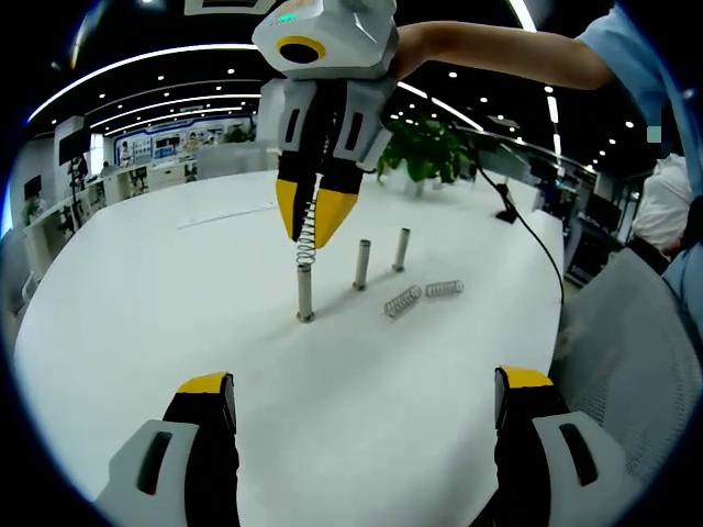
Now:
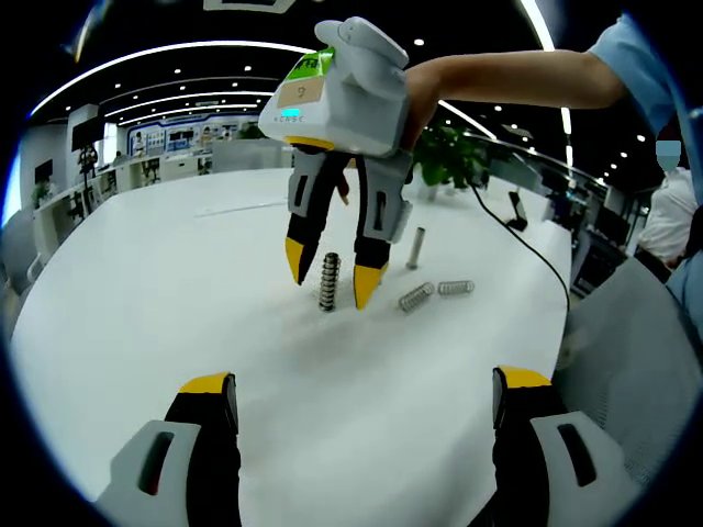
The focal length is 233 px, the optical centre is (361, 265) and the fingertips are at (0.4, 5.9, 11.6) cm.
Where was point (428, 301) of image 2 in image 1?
[416, 305]
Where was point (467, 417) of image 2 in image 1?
[464, 418]
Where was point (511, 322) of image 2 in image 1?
[503, 320]
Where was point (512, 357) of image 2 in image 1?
[506, 357]
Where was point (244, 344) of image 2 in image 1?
[237, 349]
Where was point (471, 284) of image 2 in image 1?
[461, 285]
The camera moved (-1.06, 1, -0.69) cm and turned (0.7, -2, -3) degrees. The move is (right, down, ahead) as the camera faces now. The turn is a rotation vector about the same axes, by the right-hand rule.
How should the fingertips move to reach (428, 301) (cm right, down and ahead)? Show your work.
Match in image 1: (416, 305)
Lens distortion: small
Without the rotation = (416, 305) rotated by (-0.7, 2, 3) degrees = (423, 311)
Shift in y = 311 - 301 = 10 px
Pixels from centre = 311 - 265 = 46 px
Depth = (focal length * move down - pixels from centre * move ahead) / shift = (233 * 1 - 46 * (-0.69)) / 10 = (233 - (-31.74)) / 10 = 264.74 / 10 = 26.5 cm
Right of the camera ~ 7.9 cm
Down from the camera ~ 4.2 cm
Offset = (right, down, depth) - fingertips = (7.9, 4.2, 26.5) - (0.4, 5.9, 11.6) = (7.5, -1.7, 14.9) cm
Between the fingers? no
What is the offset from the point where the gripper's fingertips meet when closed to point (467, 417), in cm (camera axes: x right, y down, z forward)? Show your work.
Match in image 1: (464, 418)
Lens distortion: too large to triangulate
Estimated depth ~ 13.5 cm
Right of the camera ~ 8.0 cm
Down from the camera ~ 11.5 cm
Offset = (right, down, depth) - fingertips = (8.0, 11.5, 13.5) - (0.4, 5.9, 11.6) = (7.6, 5.6, 1.9) cm
Between the fingers? no
